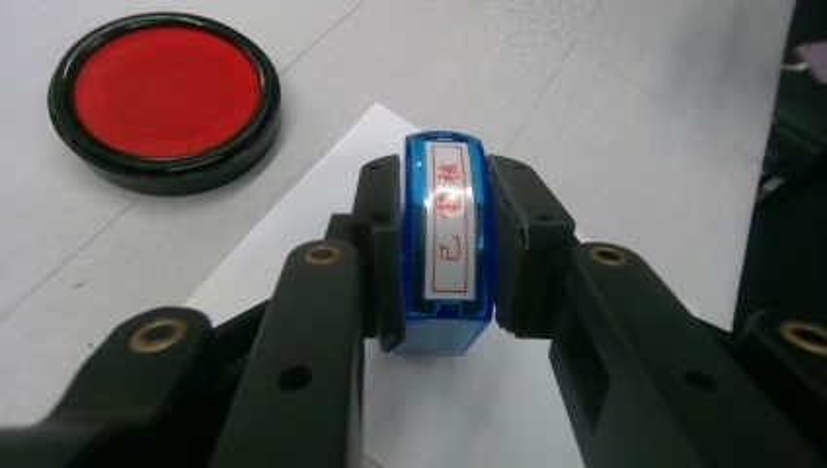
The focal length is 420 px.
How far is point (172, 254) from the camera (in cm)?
12.9
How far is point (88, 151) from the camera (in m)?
0.124
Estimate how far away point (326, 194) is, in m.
0.148
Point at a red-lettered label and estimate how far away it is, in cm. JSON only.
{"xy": [449, 227], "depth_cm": 9.0}
